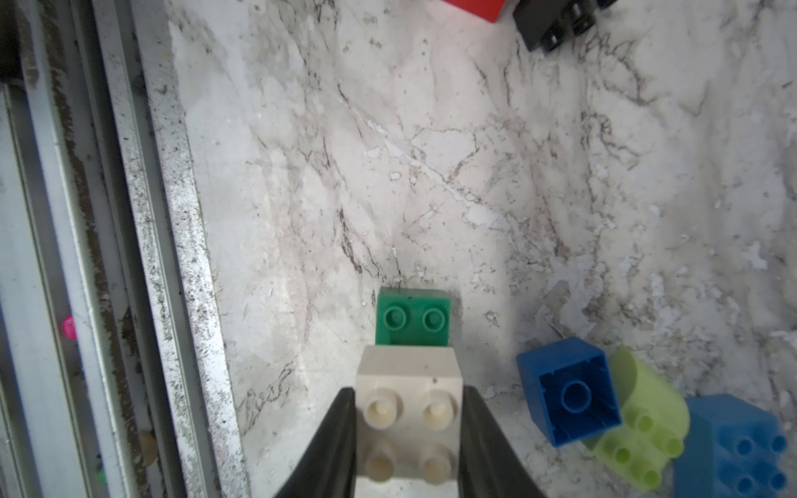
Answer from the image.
If we want the white square lego brick at (x=408, y=384) and the blue brick at (x=565, y=377) less likely to touch, which way should the blue brick at (x=565, y=377) be nudged sideways in the picture, right or left? right
If the white square lego brick at (x=408, y=384) is ranked as more distant from the camera than the lime brick at (x=637, y=447), is that ranking correct or wrong? wrong
Moving at the same steady speed straight from the camera, which could the gripper reach last, the blue brick at (x=565, y=377) or the white square lego brick at (x=408, y=384)? the blue brick
Which way, leftward or rightward in the camera's view, must the white square lego brick at (x=408, y=384) be slid to knock into the blue brick at (x=565, y=377)? rightward
